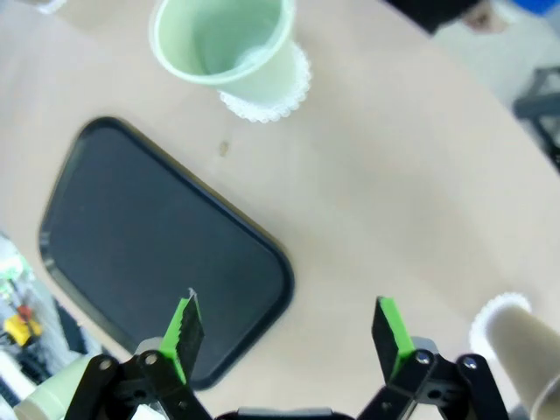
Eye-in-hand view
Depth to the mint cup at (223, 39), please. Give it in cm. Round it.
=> The depth is 25 centimeters.
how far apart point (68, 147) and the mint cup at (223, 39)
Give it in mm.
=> I get 266 millimeters.
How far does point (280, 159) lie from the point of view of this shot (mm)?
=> Close to 325 millimeters.
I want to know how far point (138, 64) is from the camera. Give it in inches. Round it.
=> About 13 inches.
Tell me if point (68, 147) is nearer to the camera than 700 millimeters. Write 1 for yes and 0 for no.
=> 1
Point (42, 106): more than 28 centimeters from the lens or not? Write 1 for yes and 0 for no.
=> 1
